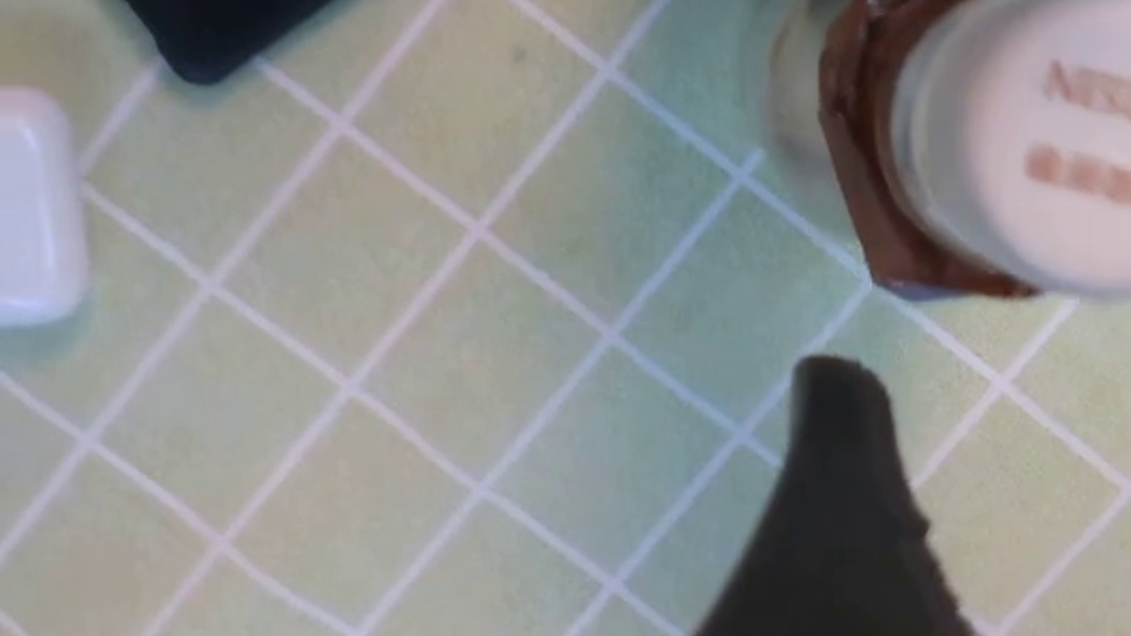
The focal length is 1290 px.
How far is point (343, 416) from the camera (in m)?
0.303
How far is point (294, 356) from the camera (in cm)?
30.1
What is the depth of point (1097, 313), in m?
0.299
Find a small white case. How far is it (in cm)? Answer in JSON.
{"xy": [35, 206], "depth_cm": 27.9}
